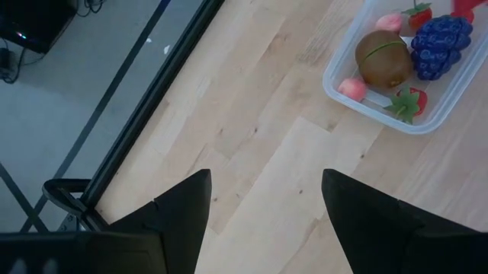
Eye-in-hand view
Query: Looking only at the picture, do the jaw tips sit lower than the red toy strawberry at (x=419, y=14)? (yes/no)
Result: Yes.
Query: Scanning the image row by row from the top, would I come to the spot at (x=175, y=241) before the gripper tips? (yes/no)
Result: No.
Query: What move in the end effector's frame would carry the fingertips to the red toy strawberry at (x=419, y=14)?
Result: 18.3 centimeters to the right, 9.4 centimeters up, 20.8 centimeters forward.
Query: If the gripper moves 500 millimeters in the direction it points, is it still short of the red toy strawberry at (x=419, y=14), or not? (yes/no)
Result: No.
